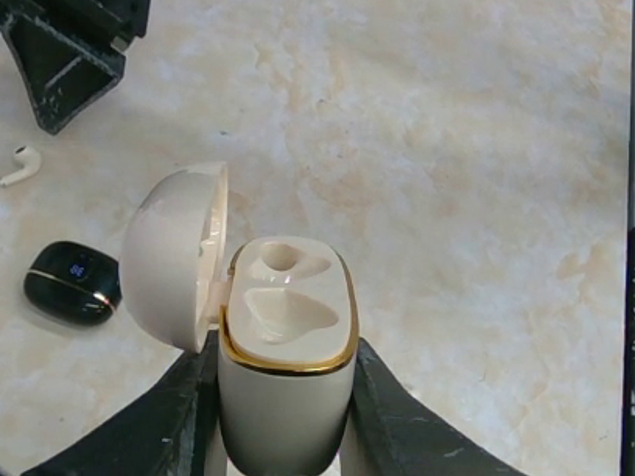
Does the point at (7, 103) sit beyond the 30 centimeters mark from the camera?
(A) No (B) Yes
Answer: B
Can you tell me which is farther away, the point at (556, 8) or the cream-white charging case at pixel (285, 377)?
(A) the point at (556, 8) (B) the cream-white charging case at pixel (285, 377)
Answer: A
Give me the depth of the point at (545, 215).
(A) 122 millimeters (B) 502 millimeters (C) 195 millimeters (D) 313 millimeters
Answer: B
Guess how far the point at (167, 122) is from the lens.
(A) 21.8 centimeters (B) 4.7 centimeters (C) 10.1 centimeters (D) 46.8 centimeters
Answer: D
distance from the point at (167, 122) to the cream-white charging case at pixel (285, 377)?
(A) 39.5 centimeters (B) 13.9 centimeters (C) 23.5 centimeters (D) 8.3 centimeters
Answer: A
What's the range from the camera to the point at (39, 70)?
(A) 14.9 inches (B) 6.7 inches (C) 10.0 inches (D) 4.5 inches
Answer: A
